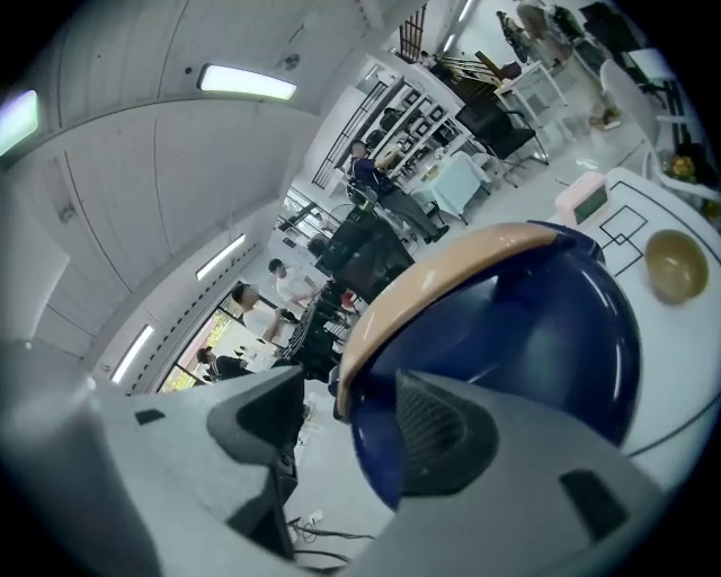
Question: Need the farther of point 316,378 and point 197,321 from the camera.
Answer: point 197,321

Question: Is point 390,280 farther from the camera than point 212,182, or is it the other way around?
Answer: point 212,182

Question: What is the distance between the camera and point 255,367? Give it in meters. Just the number.
Answer: 3.45

Question: Check whether the distance from the camera to point 263,207 is below 2 metres. True or false?
Answer: false

